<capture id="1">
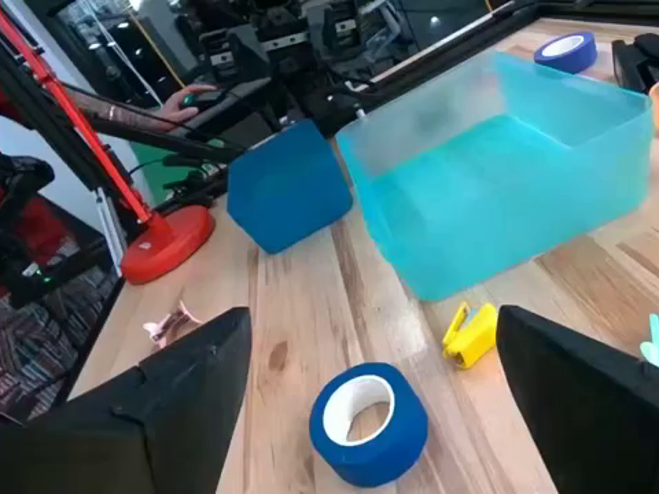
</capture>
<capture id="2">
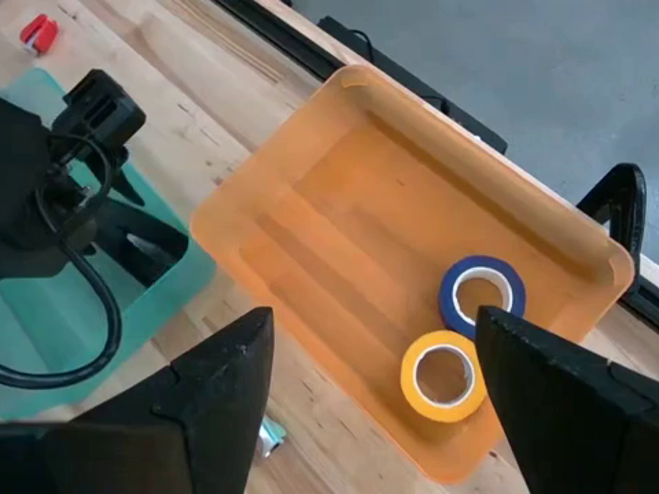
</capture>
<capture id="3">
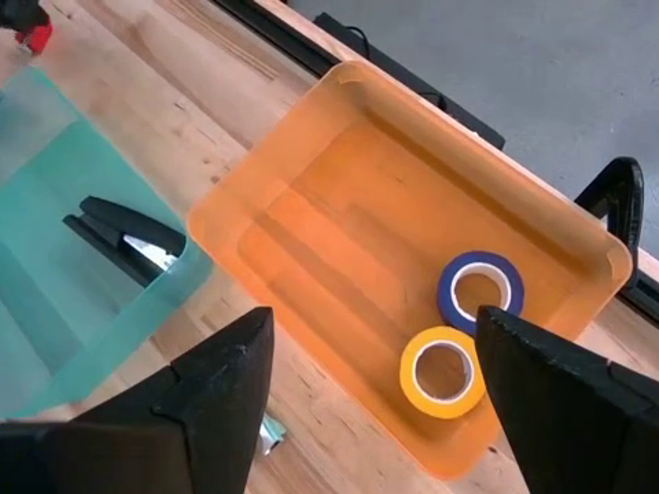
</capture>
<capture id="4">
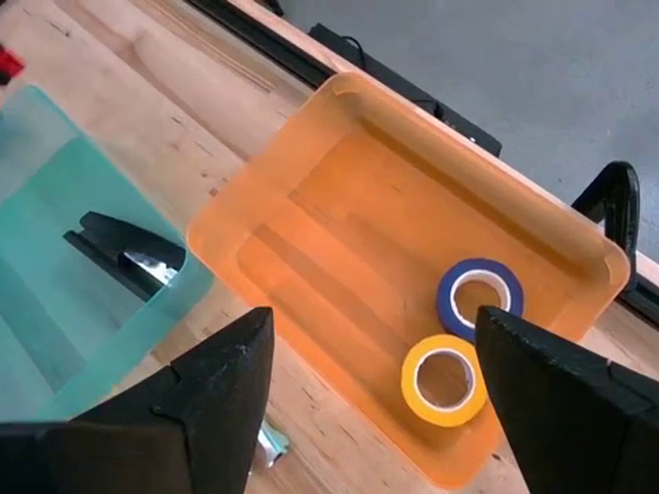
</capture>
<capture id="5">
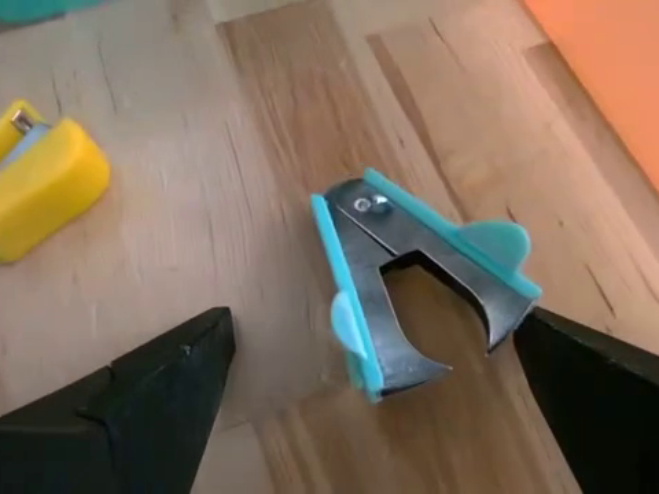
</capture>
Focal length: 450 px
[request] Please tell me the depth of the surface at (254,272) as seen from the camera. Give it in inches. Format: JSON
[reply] {"estimate_in": 4.3}
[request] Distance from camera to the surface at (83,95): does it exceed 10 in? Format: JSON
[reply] {"estimate": false}
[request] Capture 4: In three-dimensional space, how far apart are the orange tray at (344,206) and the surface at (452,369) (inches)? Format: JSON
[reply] {"estimate_in": 6.3}
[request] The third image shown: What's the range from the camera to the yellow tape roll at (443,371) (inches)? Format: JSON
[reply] {"estimate_in": 13.0}
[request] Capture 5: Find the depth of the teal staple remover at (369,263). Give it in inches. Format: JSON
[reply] {"estimate_in": 3.9}
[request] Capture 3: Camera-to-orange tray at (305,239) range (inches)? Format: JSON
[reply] {"estimate_in": 15.0}
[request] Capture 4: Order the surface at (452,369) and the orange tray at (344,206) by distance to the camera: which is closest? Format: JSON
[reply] {"estimate": "surface at (452,369)"}
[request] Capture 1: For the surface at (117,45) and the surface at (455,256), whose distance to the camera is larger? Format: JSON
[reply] {"estimate": "surface at (117,45)"}
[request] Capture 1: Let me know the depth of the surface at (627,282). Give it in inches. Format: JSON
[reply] {"estimate_in": 10.0}
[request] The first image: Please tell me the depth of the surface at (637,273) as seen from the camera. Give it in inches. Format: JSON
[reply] {"estimate_in": 10.0}
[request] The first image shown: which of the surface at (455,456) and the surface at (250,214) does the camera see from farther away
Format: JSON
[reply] {"estimate": "surface at (250,214)"}
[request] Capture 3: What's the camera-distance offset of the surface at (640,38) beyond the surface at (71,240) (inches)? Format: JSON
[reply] {"estimate_in": 35.0}
